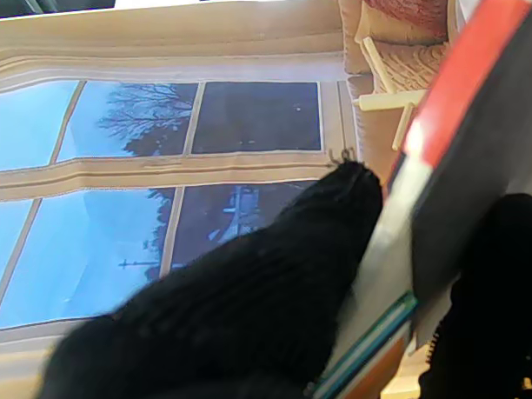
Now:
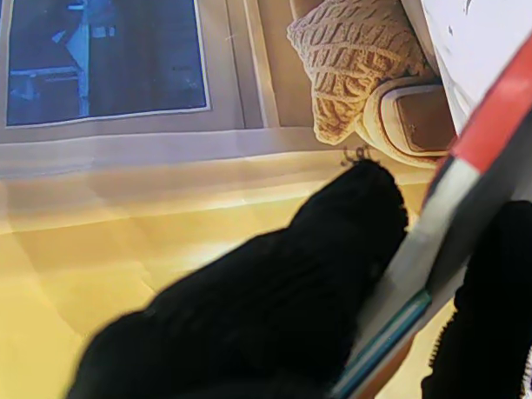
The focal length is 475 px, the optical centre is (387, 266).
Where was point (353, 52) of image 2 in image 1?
hidden
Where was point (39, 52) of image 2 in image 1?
[197, 247]
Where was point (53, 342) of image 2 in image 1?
out of view
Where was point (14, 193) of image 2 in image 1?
hidden
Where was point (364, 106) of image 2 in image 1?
hidden
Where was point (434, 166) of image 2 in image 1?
out of view
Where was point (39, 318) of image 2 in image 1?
out of view
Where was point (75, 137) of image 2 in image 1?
hidden
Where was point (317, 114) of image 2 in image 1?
hidden
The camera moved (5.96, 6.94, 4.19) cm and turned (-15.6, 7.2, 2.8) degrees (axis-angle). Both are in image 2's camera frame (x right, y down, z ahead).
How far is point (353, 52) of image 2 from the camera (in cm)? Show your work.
Match in image 1: hidden, so can't triangulate
Estimated depth: about 61.4 cm
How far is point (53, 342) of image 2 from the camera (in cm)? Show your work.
Match in image 1: out of view, so can't triangulate
Estimated depth: about 44.6 cm
